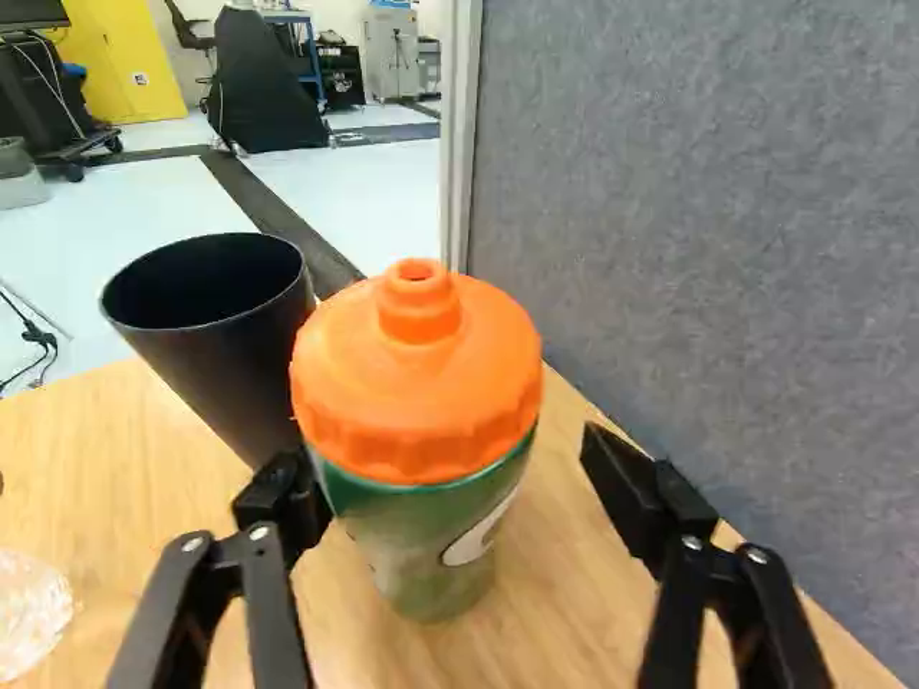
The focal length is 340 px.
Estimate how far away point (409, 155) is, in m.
3.343
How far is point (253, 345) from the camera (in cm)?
16.2
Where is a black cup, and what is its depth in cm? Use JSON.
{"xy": [211, 307], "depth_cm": 21.5}
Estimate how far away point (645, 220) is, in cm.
26.1
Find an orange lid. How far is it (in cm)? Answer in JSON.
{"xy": [417, 366], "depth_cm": 8.1}
